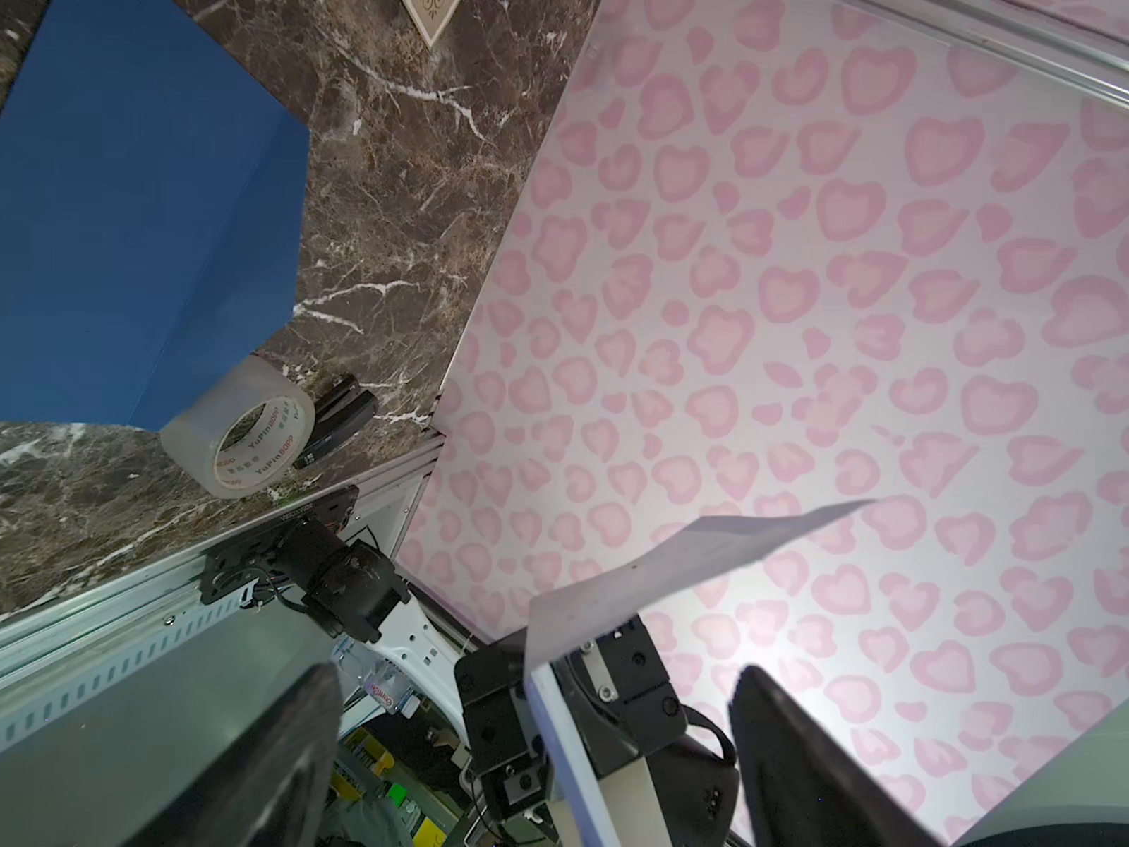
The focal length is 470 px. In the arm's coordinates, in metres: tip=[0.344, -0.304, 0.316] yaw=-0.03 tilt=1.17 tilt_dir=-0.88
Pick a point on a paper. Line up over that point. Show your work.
Paper: at (109, 284)
Spot straight below the gripper: left of the image
Gap right in the image ≈ 0.016 m
Gap up in the image ≈ -0.115 m
Image right, in the arm's axes = (cos(yaw), sin(yaw)) = (cos(-0.03), sin(-0.03)) = (1.000, -0.030)
Image up, in the arm's axes = (-sin(yaw), cos(yaw)) = (0.030, 1.000)
Move = gap right × image right + gap up × image up = 0.016 × (1.000, -0.030) + (-0.115) × (0.030, 1.000) = (0.013, -0.115) m
Goal = tip + move = (0.344, -0.304) + (0.013, -0.115) = (0.357, -0.419) m
Length of the move = √(0.013² + (-0.115)²) = 0.116 m
Lined up to begin with (within 0.02 m)? 0.116 ≥ 0.02, so no
